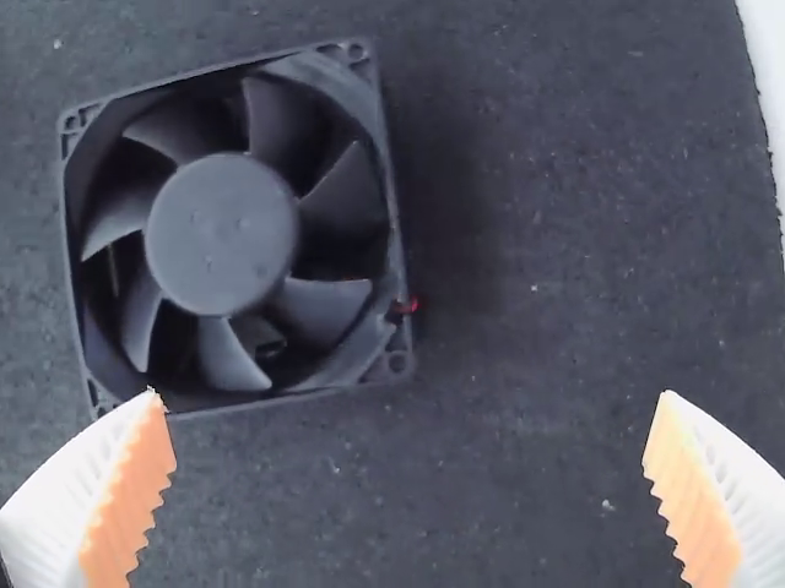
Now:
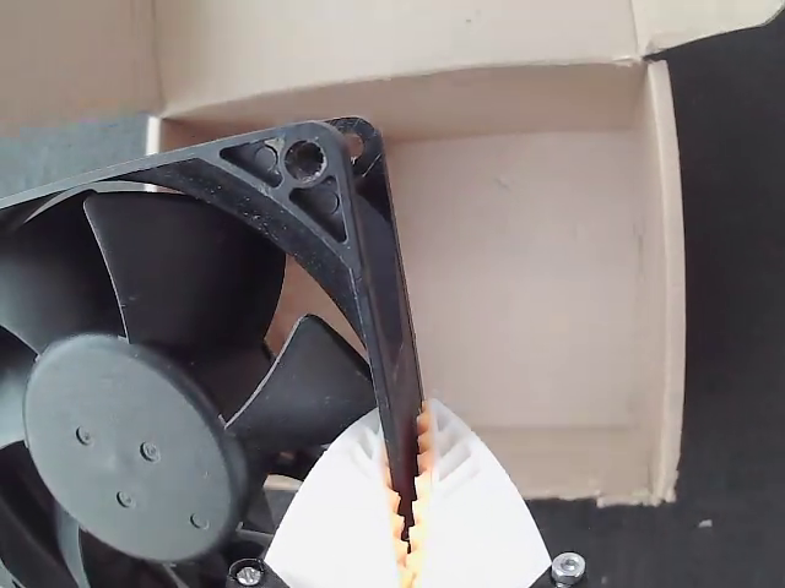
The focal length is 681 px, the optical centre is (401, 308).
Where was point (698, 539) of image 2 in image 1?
out of view
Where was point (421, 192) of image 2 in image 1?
out of view
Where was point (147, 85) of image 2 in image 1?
out of view
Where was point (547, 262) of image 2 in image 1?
out of view
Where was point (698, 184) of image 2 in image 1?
out of view
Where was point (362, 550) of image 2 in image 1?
out of view
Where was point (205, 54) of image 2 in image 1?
out of view
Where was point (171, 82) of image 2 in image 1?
out of view
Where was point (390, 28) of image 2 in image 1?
out of view
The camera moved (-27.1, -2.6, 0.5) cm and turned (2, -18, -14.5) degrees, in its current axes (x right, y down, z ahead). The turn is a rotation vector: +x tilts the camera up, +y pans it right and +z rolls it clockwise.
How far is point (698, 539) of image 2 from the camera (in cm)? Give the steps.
In image 1: out of view, so can't triangulate
Estimated depth ~ 25.2 cm
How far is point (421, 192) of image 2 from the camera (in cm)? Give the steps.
In image 1: out of view, so can't triangulate
Estimated depth ~ 28.5 cm
